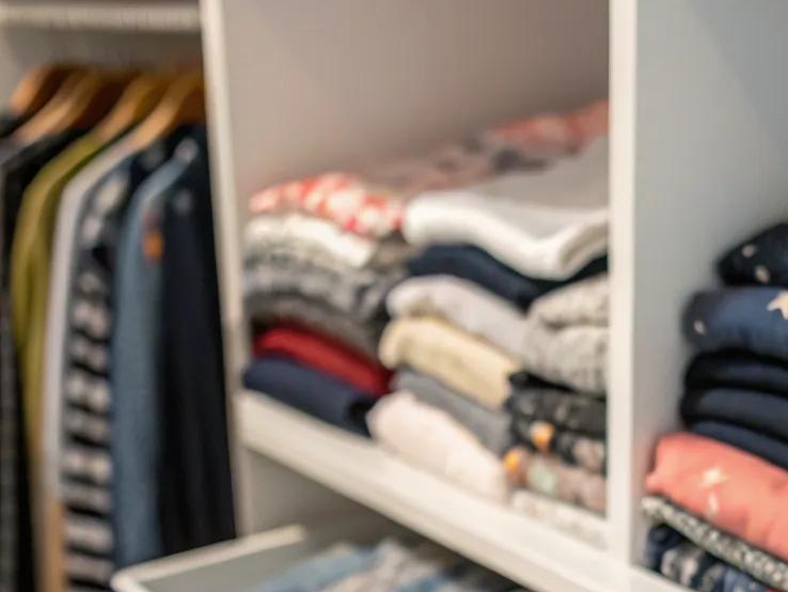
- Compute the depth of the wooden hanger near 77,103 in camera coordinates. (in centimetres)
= 252.7
